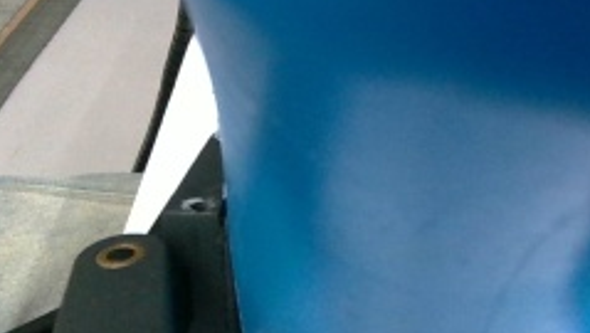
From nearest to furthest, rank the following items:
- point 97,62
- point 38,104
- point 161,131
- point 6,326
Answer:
point 161,131
point 6,326
point 38,104
point 97,62

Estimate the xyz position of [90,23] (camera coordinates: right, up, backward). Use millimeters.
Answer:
(-536, 379, -1433)

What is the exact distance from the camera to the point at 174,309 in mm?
68

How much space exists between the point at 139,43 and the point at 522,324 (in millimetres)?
1420

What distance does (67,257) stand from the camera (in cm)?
34.9

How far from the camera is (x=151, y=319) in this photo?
0.210 ft

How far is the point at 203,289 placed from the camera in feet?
0.270

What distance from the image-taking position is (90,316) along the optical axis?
0.213ft

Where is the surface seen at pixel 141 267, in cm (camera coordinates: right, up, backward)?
(-2.0, -1.3, -7.4)

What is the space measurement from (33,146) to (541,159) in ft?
4.036

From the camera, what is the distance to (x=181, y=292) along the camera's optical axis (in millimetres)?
80

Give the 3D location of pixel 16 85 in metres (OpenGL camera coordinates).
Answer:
(-0.638, 0.189, -1.273)

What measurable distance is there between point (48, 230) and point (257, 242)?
12.74 inches

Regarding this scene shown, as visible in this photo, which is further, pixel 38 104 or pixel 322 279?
pixel 38 104

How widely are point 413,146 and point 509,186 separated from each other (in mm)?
11

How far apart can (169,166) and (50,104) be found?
109.9 cm

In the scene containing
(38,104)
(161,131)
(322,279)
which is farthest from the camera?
(38,104)

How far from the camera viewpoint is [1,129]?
3.866 feet

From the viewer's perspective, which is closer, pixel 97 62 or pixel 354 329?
pixel 354 329

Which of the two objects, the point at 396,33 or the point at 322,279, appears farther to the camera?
the point at 322,279

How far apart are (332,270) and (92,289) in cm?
3.0

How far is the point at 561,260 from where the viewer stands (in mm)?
59

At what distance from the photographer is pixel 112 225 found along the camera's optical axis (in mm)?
362
